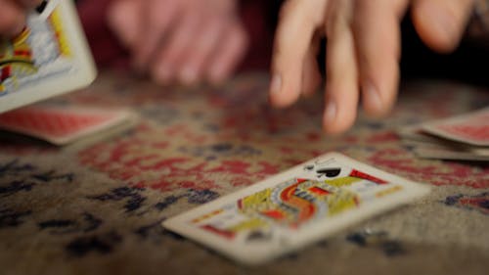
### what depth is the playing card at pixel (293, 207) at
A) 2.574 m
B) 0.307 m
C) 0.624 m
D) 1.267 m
B) 0.307 m

